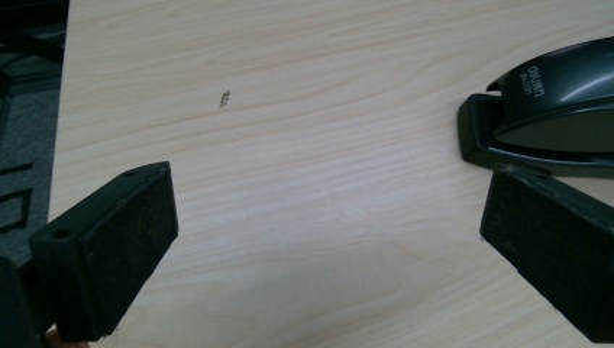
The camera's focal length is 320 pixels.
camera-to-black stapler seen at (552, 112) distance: 15 centimetres
